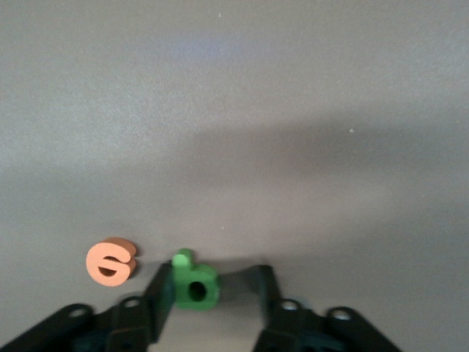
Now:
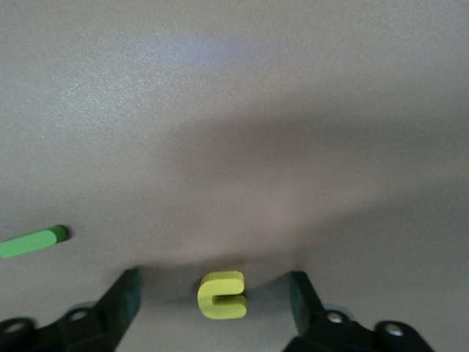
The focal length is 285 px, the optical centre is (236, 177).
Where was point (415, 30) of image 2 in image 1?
out of view
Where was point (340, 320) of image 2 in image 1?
on the gripper
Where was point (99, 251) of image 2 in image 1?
out of view
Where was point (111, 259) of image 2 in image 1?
out of view
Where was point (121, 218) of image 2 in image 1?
out of view
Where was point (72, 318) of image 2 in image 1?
on the gripper
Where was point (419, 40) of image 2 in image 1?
out of view
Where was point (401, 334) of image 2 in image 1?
on the gripper
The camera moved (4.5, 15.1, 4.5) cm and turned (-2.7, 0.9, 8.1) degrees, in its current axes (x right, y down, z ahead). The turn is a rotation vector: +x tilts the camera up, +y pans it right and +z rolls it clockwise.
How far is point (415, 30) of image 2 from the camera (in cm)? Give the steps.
Same point in image 1: out of view, so can't triangulate
Estimated depth ≈ 11.8 cm
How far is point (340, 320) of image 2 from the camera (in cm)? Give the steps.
Same point in image 1: it moves with the camera, so can't triangulate
Estimated depth ≈ 10.3 cm
